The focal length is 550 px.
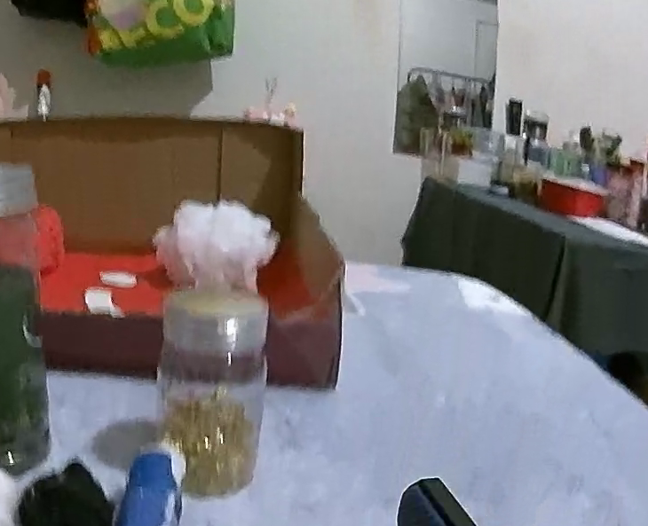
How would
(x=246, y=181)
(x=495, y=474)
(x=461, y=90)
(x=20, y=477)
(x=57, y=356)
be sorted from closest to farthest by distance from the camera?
(x=20, y=477), (x=495, y=474), (x=57, y=356), (x=246, y=181), (x=461, y=90)

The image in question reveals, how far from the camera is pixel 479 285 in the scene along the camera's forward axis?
1.912ft

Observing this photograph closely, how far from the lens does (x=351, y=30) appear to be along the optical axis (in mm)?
1347

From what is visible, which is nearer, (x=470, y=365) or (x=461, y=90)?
(x=470, y=365)

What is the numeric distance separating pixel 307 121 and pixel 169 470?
128.6 cm

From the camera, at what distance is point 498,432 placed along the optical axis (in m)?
0.28

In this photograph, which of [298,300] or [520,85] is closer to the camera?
[298,300]

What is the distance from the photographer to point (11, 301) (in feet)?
0.58

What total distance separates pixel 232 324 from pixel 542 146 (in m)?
1.26

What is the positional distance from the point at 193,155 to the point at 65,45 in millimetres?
988

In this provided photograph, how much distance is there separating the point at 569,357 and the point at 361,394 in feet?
0.68

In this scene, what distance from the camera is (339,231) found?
147.6 centimetres

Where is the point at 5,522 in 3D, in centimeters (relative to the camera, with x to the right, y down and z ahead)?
(-9.9, 8.3, 13.9)

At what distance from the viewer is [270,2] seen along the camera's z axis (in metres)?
1.29

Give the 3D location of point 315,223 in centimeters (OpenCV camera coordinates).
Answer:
(-0.5, -2.8, 38.7)

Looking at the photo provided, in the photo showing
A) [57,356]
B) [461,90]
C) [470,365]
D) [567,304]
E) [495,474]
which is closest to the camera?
[495,474]

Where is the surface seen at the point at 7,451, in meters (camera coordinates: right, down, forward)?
(-0.124, 0.075, 0.182)

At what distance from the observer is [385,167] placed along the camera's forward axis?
57.33 inches

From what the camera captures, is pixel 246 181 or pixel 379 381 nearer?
pixel 379 381

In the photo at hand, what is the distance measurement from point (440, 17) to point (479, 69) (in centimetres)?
17.6

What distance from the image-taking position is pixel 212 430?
198mm

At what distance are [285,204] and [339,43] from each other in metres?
0.97

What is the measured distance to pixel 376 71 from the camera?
54.56 inches
